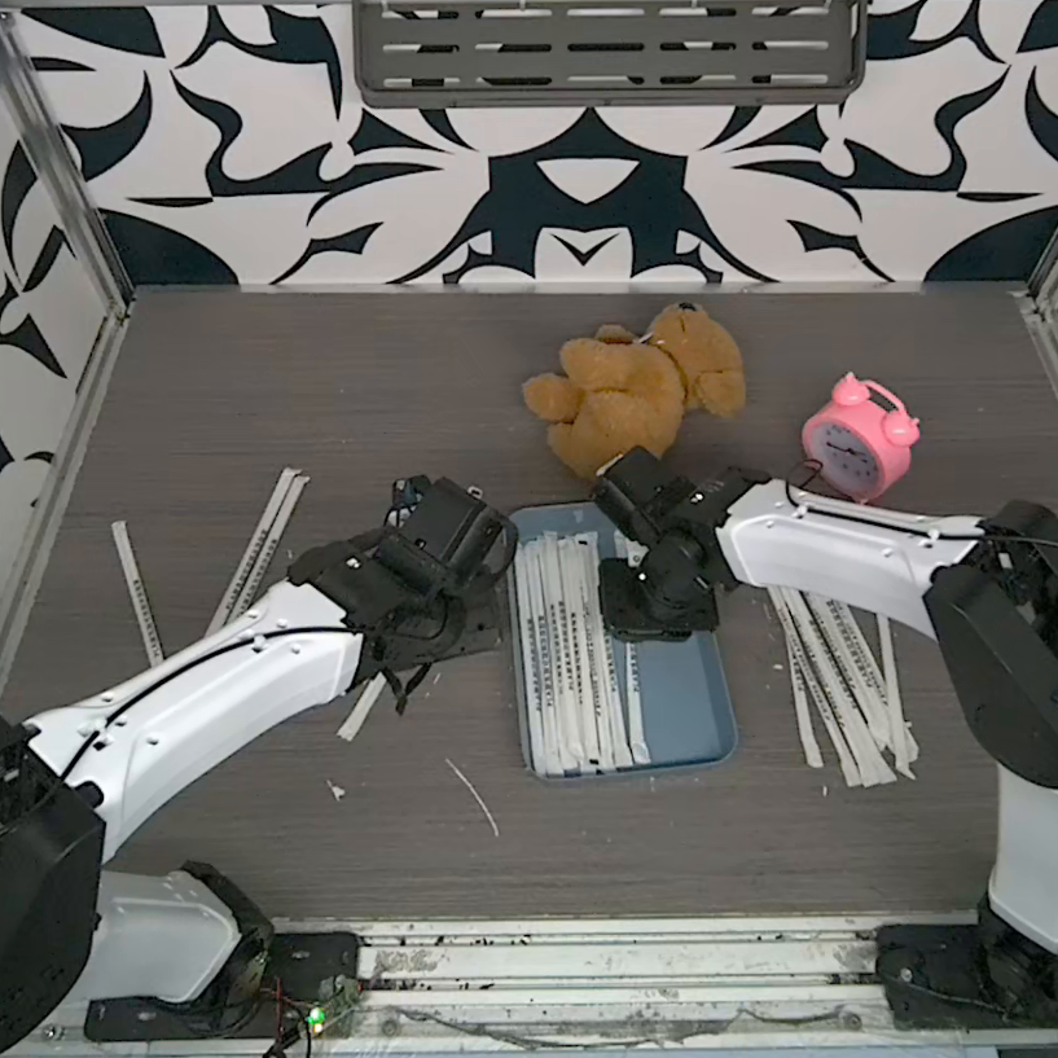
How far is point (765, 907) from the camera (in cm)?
80.1
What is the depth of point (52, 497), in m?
1.10
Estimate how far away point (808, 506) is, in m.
0.64
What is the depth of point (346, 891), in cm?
80.8
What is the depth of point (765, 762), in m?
0.87
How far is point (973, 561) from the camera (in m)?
0.54
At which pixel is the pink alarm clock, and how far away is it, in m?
(863, 426), 0.981 m
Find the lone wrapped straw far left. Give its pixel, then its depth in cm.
(123, 541), 100.2 cm
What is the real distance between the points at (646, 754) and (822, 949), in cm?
19.8
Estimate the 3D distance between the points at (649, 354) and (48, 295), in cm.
68.8
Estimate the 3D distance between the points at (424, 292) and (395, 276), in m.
0.04
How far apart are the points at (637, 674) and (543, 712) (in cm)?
9.5
